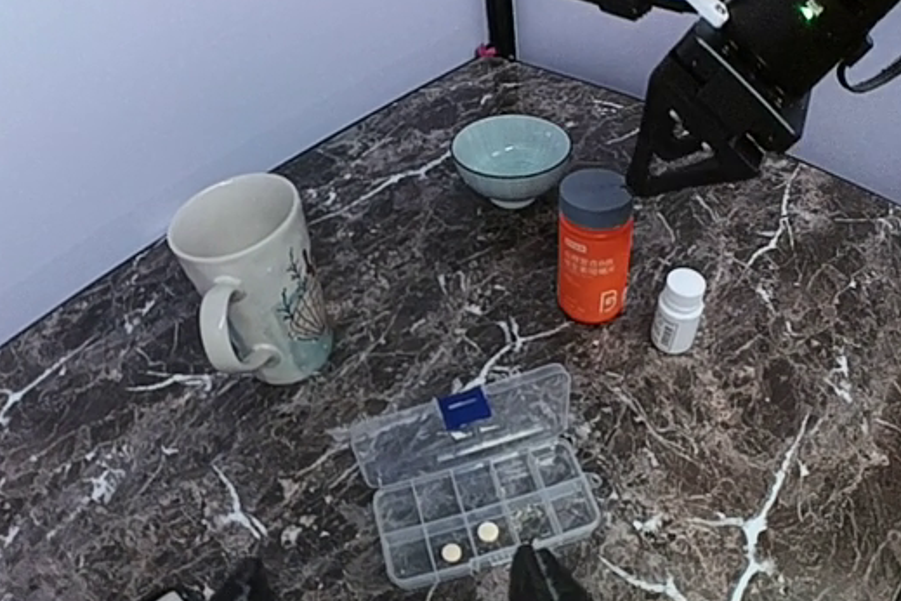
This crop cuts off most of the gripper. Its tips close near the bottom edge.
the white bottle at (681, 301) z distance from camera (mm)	367
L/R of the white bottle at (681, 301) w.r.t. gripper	right
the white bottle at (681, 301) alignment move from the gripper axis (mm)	right: 197 / down: 84
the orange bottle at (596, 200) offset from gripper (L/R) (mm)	right: 136
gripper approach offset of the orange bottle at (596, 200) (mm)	296
